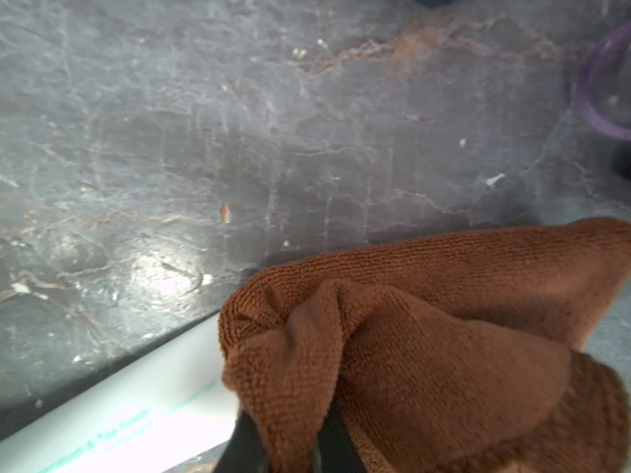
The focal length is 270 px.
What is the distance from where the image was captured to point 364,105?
0.299 feet

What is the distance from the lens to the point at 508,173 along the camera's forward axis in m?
0.11

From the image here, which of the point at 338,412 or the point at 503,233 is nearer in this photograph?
the point at 338,412

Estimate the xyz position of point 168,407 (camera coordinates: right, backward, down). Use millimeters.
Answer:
(-53, -91, 58)

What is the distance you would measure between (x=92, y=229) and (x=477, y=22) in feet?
0.47

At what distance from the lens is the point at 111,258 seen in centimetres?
8.7

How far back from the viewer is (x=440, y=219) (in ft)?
0.36

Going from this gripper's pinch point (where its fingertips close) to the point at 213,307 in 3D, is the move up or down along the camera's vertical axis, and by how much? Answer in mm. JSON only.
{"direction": "up", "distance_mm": 24}

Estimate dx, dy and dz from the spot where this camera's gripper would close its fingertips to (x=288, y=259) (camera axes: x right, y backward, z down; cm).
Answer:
(-0.1, -0.5, -4.1)

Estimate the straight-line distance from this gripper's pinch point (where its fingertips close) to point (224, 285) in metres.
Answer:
0.04

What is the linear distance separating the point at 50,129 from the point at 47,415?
0.337ft

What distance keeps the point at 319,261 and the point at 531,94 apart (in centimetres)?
9.4

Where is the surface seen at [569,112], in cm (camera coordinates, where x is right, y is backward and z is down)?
(9.2, -10.7, -4.3)

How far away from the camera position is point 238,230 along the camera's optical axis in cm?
9.3

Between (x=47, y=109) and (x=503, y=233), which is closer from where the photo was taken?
(x=47, y=109)

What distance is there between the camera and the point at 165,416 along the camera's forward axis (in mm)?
91

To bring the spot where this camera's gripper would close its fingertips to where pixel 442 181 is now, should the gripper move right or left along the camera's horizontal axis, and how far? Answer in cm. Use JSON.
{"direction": "right", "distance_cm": 5.6}

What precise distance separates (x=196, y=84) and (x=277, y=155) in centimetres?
3.2

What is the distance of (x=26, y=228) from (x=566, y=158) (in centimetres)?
19.7

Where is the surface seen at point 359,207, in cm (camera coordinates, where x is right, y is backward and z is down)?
(1.6, -10.0, -1.0)

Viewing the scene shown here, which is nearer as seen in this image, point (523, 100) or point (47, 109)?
point (47, 109)

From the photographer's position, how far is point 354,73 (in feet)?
0.29

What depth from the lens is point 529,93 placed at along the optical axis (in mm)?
102

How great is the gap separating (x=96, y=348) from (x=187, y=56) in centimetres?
10.4

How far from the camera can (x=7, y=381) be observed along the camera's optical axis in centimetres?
9.0
